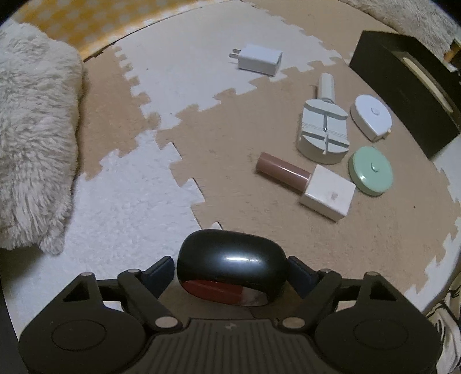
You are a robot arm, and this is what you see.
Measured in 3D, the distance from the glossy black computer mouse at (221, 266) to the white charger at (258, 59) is 8.9 inches.
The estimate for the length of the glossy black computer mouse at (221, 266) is 2.8 inches.
